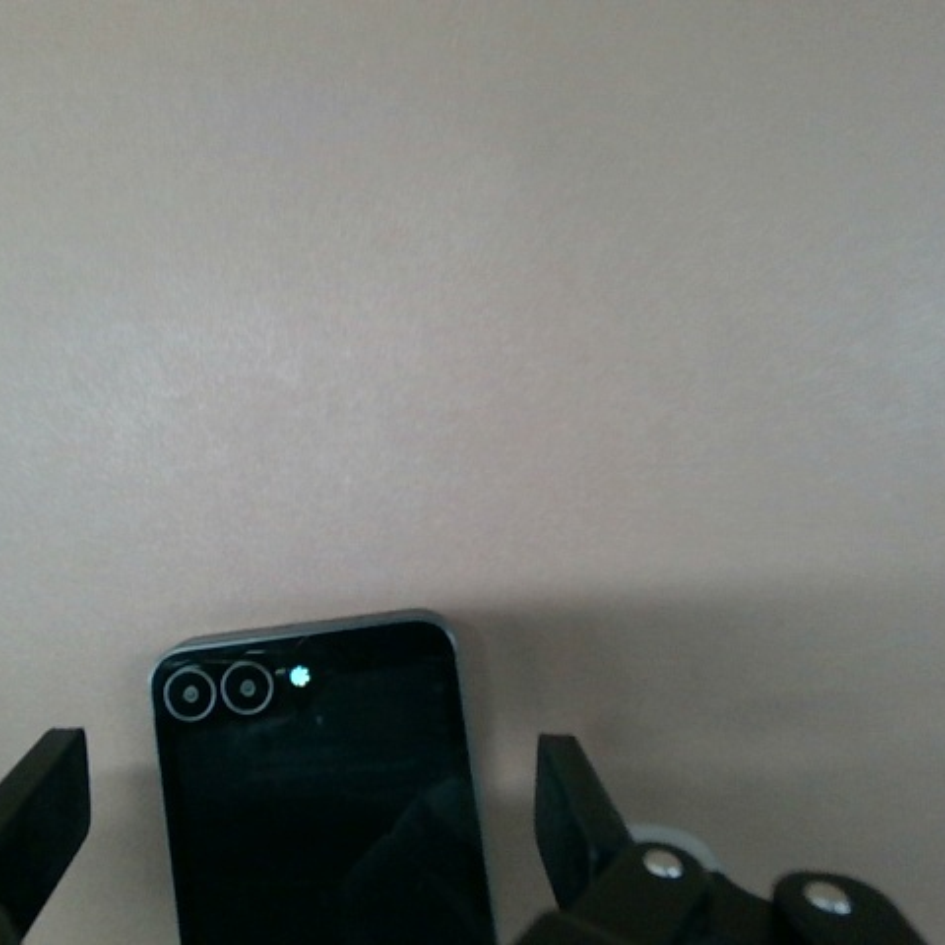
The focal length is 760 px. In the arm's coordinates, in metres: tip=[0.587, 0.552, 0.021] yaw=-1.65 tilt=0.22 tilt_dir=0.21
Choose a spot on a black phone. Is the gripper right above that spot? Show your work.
Black phone: at (321, 798)
Where the gripper would land: (326, 736)
Gap right in the image ≈ -0.001 m
Gap up in the image ≈ -0.014 m
Image right, in the arm's axes = (cos(yaw), sin(yaw)) = (cos(-1.65), sin(-1.65)) = (-0.079, -0.997)
Image up, in the arm's axes = (-sin(yaw), cos(yaw)) = (0.997, -0.079)
Move = gap right × image right + gap up × image up = -0.001 × (-0.079, -0.997) + (-0.014) × (0.997, -0.079) = (-0.014, 0.002) m
New position = tip + move = (0.587, 0.552) + (-0.014, 0.002) = (0.573, 0.554) m
Distance to move = √((-0.014)² + 0.002²) = 0.014 m
Lined up (within 0.02 m)? 0.014 < 0.02, so yes
